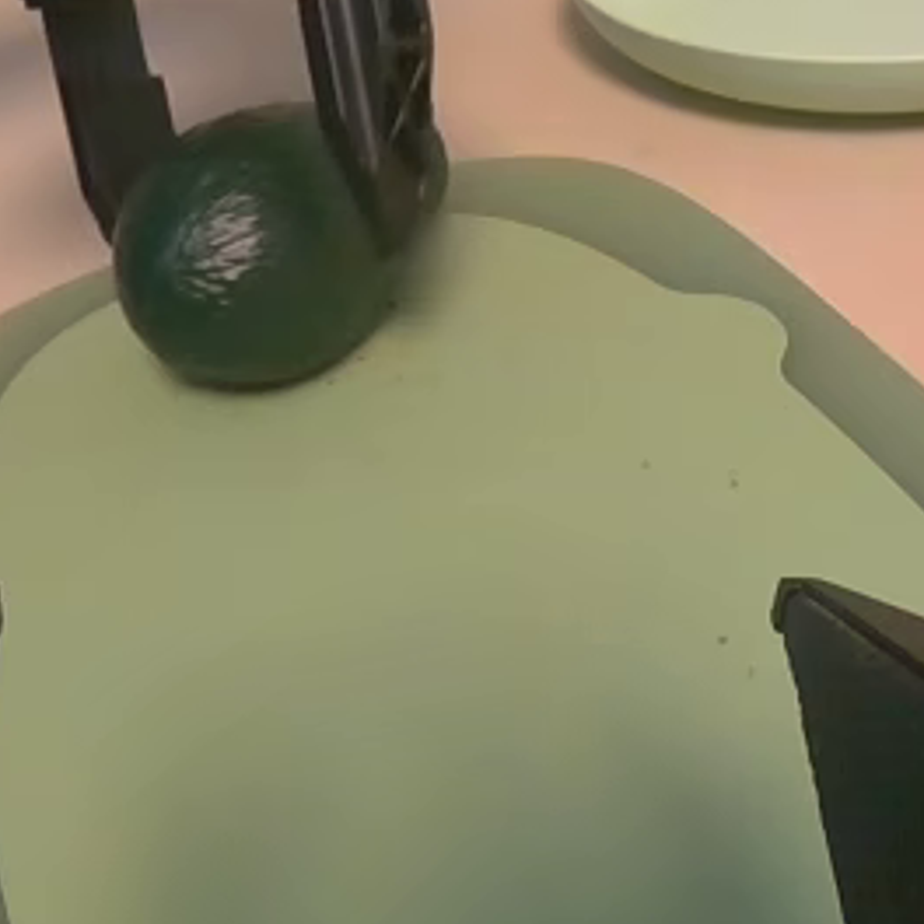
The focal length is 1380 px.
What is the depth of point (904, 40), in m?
0.392
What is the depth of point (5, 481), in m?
0.322
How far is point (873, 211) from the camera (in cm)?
34.2
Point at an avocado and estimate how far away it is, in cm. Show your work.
Location: (257, 278)
Edges: (181, 140), (308, 377)
Size in the image = sqrt((308 - 181)^2 + (377 - 140)^2) = 269 px
Physical size: about 6.1 cm
Depth = focal length * physical size / size in the image = 1380 * 6.1 / 269 = 31.3 cm
